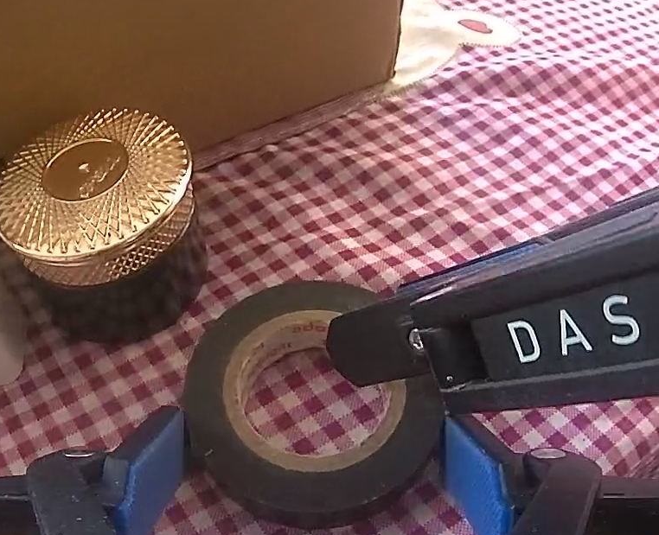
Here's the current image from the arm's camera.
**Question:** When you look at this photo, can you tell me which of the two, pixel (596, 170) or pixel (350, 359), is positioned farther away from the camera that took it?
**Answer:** That would be pixel (596, 170).

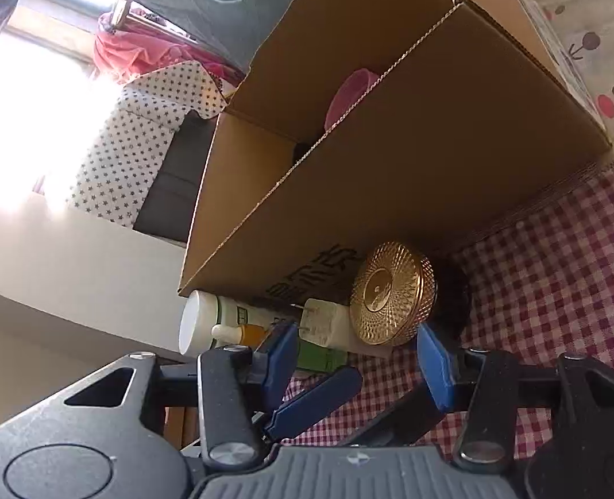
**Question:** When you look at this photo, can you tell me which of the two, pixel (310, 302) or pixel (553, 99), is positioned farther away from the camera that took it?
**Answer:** That would be pixel (310, 302).

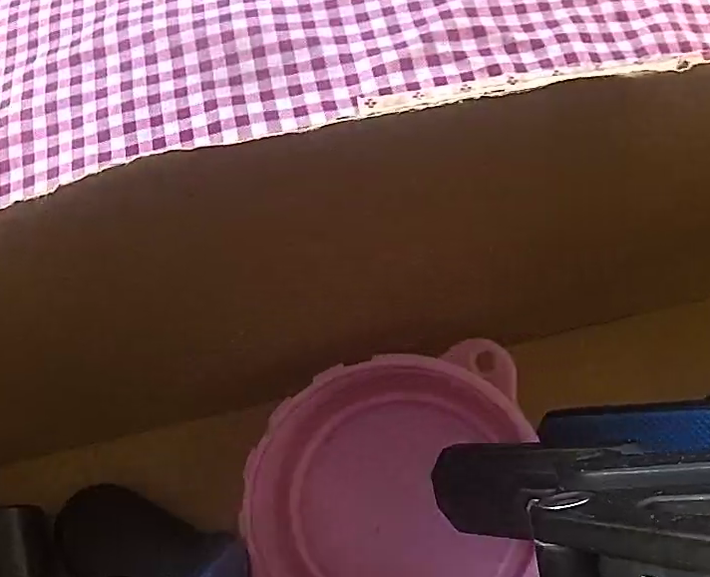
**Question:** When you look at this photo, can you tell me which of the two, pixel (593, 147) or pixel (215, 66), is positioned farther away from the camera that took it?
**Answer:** That would be pixel (215, 66).

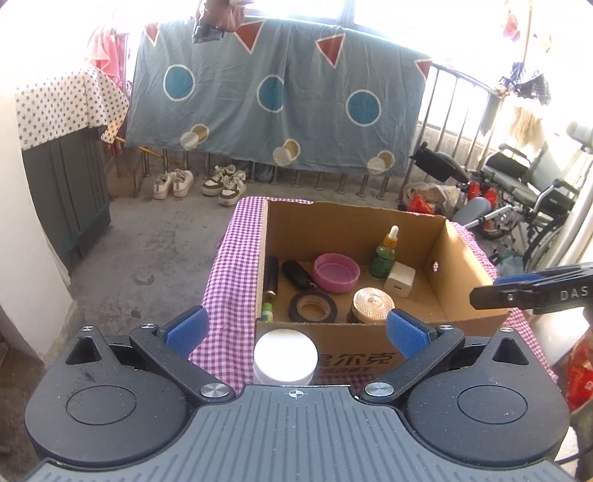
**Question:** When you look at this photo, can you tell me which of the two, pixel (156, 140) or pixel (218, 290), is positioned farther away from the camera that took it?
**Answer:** That would be pixel (156, 140).

